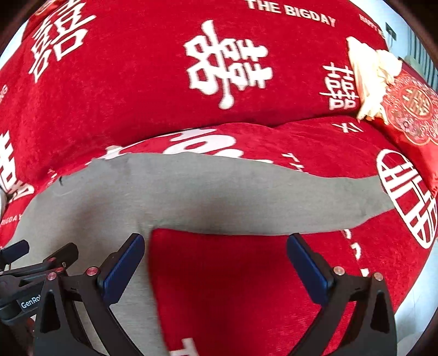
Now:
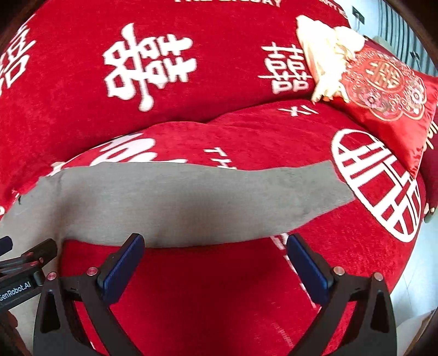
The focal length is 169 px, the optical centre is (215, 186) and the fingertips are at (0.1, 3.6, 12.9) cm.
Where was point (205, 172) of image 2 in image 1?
[294, 175]
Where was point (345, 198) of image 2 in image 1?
[388, 206]
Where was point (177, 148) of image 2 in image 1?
[258, 149]
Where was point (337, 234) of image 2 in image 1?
[383, 232]
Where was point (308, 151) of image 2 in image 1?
[361, 166]
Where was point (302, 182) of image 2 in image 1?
[360, 191]
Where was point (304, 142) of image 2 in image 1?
[357, 157]
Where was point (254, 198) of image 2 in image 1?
[329, 200]
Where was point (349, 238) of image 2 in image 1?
[390, 236]
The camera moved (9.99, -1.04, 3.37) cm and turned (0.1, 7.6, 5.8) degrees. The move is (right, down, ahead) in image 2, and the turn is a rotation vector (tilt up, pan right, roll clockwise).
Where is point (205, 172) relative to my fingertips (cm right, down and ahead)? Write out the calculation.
Same point in image 1: (294, 175)
Lens distortion: too large to triangulate
Estimated depth: about 22.7 cm
Right of the camera = (x - centre x) * depth / focal length = (205 - 215) * 22.7 / 169 = -1.3 cm
Down from the camera = (y - centre y) * depth / focal length = (172 - 186) * 22.7 / 169 = -1.9 cm
Offset = (right, down, depth) - fingertips = (-1.3, -1.9, 22.7) - (0.1, 3.6, 12.9) = (-1.4, -5.5, 9.8) cm
Would closing now pinch that exact spot? no
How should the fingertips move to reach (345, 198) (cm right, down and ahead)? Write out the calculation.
Same point in image 1: (388, 206)
Lens distortion: too large to triangulate
Estimated depth: about 16.9 cm
Right of the camera: about 16.8 cm
Down from the camera: about 1.5 cm
Offset = (right, down, depth) - fingertips = (16.8, 1.5, 16.9) - (0.1, 3.6, 12.9) = (16.7, -2.1, 4.0) cm
Would closing now pinch that exact spot? no
